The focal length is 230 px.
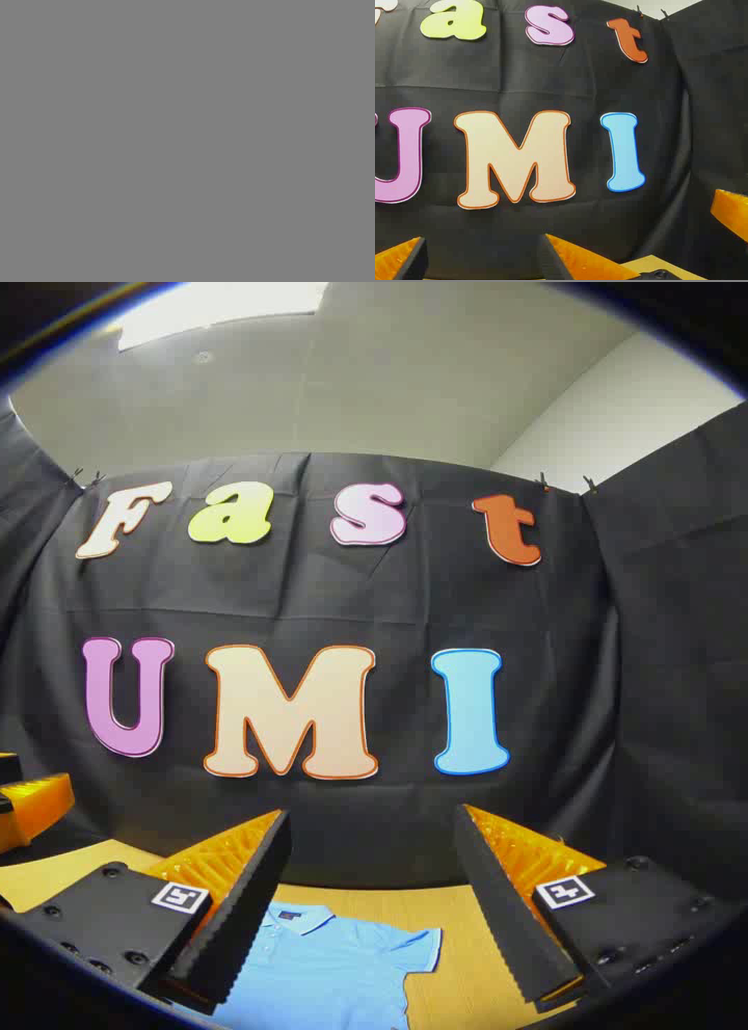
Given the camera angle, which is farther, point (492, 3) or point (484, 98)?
point (492, 3)

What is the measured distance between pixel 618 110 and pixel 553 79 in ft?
0.791

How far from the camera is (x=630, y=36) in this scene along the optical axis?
890 mm

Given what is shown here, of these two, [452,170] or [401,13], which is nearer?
[452,170]

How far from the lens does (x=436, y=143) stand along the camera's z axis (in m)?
0.516

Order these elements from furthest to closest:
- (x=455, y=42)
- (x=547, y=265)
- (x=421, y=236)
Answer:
(x=455, y=42), (x=421, y=236), (x=547, y=265)

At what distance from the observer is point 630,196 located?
70.2 centimetres

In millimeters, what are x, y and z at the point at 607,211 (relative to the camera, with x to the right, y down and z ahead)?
(158, 245, 667)

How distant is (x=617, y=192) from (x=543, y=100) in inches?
15.64

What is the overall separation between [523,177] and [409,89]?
1.459 ft

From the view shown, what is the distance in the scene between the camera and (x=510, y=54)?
0.694 meters

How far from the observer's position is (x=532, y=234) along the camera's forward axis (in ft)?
1.914

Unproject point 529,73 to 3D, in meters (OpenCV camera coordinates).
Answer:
(-0.093, -0.240, 0.687)

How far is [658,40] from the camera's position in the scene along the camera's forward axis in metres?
0.919

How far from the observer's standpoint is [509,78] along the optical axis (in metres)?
0.663

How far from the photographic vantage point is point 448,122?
54.4 cm

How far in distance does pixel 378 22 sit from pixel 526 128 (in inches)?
30.07

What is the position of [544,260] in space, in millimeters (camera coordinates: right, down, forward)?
(-5, 91, 132)

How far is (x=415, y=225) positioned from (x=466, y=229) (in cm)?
14.5

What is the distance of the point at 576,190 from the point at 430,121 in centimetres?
46.8

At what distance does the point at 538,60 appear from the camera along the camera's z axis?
71.4 centimetres

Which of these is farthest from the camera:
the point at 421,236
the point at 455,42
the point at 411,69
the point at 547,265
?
the point at 455,42

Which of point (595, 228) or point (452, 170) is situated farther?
point (595, 228)
